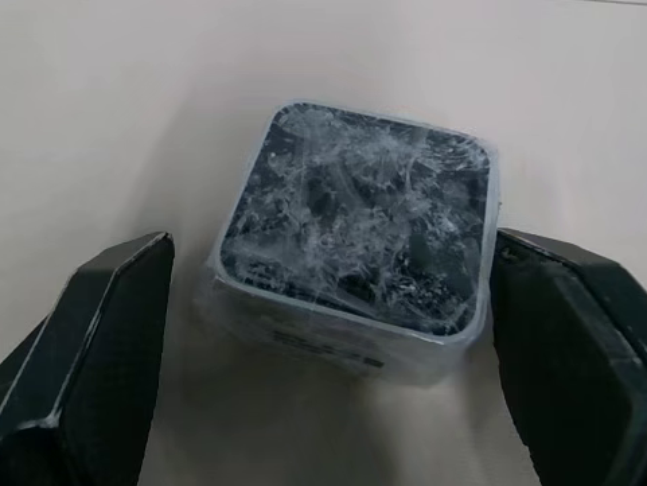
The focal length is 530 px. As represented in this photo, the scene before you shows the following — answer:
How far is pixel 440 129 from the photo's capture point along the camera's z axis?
0.10 m

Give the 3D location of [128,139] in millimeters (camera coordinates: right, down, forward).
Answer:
(-48, -25, 126)

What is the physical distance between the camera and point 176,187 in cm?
11.9

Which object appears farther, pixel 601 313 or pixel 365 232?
pixel 365 232

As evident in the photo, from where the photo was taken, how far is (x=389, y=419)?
95mm

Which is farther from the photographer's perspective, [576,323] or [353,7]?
[353,7]

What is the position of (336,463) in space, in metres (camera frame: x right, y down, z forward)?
(0.002, 0.036, 0.090)

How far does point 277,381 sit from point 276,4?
11.8cm

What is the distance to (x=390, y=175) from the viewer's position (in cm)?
9.6

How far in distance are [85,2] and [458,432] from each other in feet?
0.52

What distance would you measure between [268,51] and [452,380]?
3.95 inches

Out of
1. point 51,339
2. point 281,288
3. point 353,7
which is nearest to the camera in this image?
point 51,339

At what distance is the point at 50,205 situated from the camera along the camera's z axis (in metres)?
0.11

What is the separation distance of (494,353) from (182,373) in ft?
0.19

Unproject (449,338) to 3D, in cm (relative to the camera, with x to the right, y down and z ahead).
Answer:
(1.9, 1.4, 8.1)

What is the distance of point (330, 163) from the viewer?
0.314ft

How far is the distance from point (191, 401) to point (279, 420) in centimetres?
1.6

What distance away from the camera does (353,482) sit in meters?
0.09

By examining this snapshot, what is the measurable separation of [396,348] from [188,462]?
39mm

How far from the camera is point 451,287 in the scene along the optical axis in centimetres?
8.5

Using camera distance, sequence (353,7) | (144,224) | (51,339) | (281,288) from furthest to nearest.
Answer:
(353,7) → (144,224) → (281,288) → (51,339)

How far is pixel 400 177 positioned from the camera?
0.316ft

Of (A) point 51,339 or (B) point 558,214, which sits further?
(B) point 558,214
